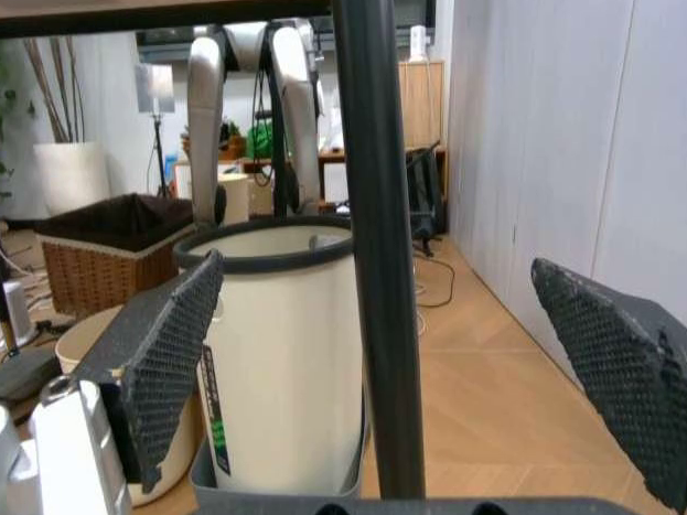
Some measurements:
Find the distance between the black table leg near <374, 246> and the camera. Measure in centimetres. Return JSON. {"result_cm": 27.8}
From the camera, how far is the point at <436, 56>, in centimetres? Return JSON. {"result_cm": 228.4}
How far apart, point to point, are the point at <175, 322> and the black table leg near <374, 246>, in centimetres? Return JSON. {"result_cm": 20.1}
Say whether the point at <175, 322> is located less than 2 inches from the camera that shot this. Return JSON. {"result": false}
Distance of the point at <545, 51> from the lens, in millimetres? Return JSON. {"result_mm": 1077}
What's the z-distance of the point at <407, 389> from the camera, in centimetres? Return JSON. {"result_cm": 29.5}
